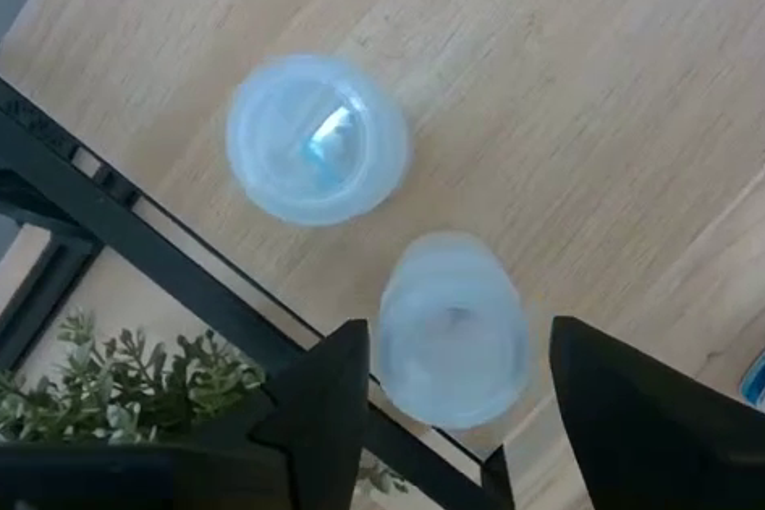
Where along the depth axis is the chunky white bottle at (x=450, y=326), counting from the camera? 0.101 m
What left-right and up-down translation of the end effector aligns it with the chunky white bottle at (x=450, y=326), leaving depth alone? 0.003 m to the left / 0.008 m up
